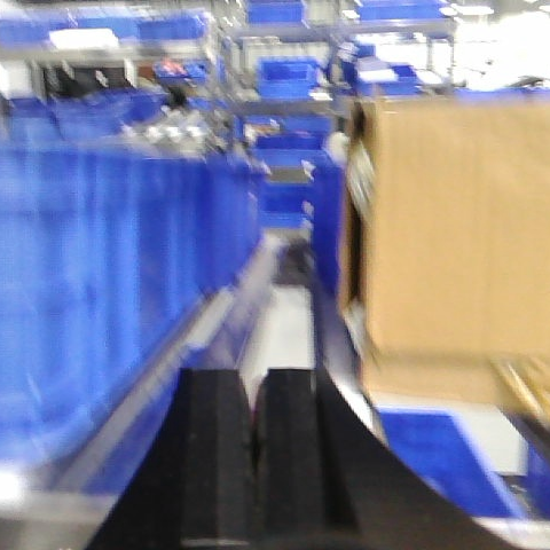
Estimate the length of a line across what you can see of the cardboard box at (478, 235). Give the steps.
Actual size ≈ 18.0 cm
Endpoints: (478, 103), (478, 401)
Size in the image = 401 − 103 = 298 px
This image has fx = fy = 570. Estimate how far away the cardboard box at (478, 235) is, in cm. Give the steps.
Distance = focal length × actual size ÷ size in the image = 570 × 18.0 ÷ 298 = 34.4 cm
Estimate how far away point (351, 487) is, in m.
0.08
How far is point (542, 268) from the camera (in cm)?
33.1
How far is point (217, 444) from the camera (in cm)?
9.1
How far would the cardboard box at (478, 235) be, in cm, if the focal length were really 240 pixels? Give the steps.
Distance = focal length × actual size ÷ size in the image = 240 × 18.0 ÷ 298 = 14.5 cm
